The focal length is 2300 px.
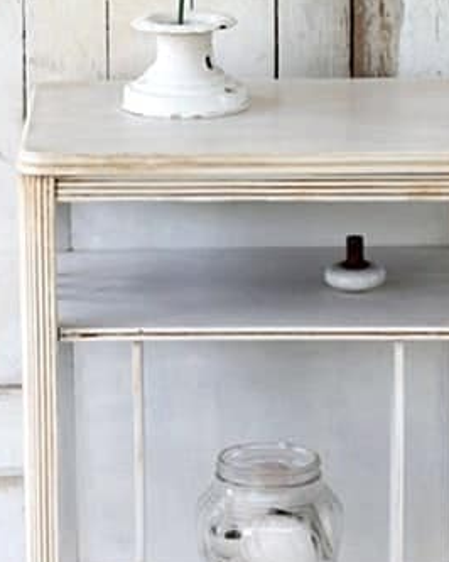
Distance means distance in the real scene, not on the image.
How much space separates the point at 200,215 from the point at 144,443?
0.35 meters

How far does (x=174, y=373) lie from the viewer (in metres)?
2.98

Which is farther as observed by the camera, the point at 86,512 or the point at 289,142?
the point at 86,512

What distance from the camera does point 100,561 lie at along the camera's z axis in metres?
3.01

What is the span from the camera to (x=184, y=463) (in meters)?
3.00

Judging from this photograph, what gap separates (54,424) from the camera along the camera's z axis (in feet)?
8.38

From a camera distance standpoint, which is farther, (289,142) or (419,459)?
(419,459)

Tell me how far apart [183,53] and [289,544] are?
0.58 meters

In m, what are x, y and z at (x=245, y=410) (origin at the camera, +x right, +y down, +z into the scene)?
(0.03, 0.17, 2.99)

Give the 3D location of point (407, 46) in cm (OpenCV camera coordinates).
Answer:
(23, -30, 290)

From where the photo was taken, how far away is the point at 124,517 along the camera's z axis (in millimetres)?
3005

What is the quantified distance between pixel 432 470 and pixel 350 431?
0.12 metres

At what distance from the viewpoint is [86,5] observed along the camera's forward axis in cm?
289

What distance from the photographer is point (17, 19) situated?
289 cm

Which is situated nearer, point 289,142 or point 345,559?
point 289,142

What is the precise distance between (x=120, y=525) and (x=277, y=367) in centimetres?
29

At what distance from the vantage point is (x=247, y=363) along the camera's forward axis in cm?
297

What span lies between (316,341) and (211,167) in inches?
22.4

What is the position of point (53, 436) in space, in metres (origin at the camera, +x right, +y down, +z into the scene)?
(-0.19, 0.17, 2.56)

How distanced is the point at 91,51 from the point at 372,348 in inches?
20.8

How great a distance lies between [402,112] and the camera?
2660 mm
